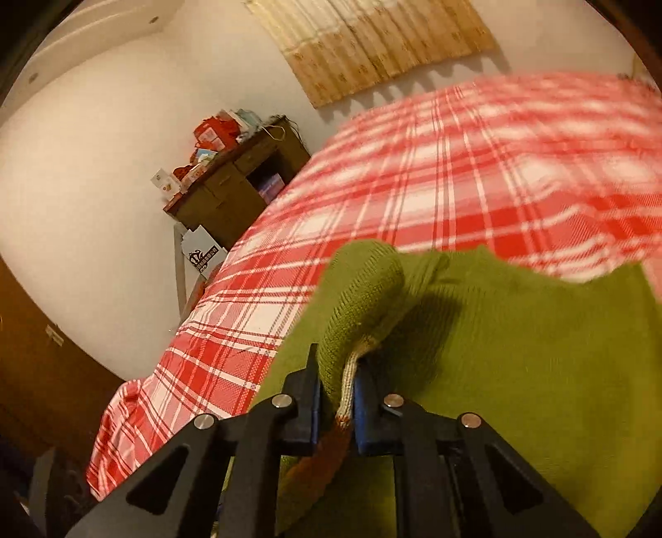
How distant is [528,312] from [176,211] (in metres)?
1.97

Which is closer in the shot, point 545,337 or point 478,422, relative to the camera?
point 478,422

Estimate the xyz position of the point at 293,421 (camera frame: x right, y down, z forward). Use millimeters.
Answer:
(-12, 43, 71)

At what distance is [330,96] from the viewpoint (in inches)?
62.28

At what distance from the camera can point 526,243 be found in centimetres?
17.3

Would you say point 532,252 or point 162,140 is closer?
point 532,252

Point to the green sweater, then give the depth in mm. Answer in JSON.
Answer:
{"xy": [517, 352], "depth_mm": 125}

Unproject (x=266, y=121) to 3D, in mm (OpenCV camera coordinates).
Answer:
(-582, -1402, 1817)

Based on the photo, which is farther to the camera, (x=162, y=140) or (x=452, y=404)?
(x=162, y=140)

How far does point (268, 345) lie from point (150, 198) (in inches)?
74.01

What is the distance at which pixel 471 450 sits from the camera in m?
0.05

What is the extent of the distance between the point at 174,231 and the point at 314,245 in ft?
5.81

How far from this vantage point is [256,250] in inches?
17.05

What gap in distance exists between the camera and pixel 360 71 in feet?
4.40

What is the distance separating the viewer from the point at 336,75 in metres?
1.42

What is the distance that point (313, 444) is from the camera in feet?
0.21

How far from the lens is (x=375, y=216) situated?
0.32 meters

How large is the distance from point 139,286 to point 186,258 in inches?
17.44
